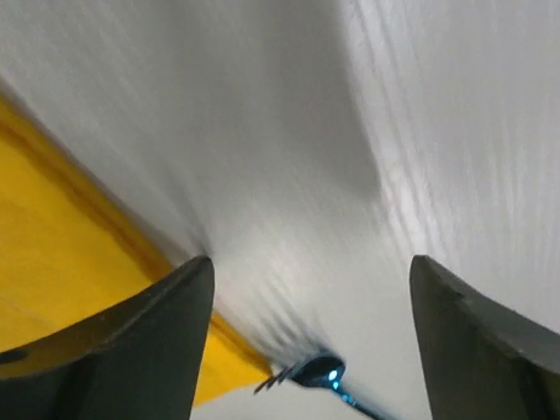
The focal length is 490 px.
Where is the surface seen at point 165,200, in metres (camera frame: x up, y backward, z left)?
(0.003, -0.135, 0.031)

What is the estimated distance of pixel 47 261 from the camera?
14.0cm

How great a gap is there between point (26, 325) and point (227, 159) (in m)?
0.086

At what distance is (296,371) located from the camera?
0.209 metres

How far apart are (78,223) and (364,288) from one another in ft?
0.330

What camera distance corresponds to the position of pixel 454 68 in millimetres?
123

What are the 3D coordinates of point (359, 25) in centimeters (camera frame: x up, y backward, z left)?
(4.3, -11.1, -1.9)

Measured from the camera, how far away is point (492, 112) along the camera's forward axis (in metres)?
0.135

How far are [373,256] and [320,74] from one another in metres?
0.075

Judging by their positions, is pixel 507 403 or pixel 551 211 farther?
pixel 551 211

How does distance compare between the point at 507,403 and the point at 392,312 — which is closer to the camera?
the point at 507,403

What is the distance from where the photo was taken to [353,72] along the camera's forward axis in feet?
0.389

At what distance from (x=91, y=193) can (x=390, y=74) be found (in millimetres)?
83

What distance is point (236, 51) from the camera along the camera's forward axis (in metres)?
0.110

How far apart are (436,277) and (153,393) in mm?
70

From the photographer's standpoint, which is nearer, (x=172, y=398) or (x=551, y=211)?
(x=172, y=398)

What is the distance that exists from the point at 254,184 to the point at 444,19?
0.066 m

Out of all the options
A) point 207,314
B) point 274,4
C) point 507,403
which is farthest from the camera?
point 207,314

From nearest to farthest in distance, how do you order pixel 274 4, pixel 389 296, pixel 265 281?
1. pixel 274 4
2. pixel 265 281
3. pixel 389 296

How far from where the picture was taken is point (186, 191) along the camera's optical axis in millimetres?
134

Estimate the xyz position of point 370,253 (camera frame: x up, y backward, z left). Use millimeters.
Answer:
(-15, -167, -32)

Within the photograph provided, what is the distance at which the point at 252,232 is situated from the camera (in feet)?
0.490

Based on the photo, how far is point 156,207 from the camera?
0.446 ft
